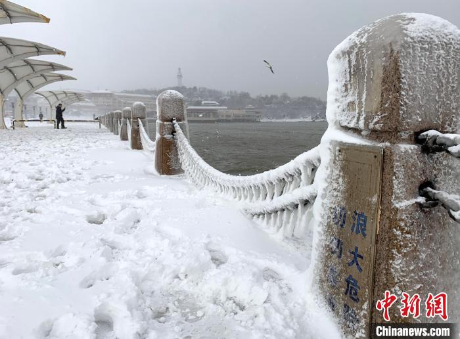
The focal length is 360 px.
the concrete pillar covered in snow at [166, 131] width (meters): 0.42
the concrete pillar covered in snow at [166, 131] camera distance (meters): 4.84
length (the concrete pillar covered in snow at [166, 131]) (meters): 1.12
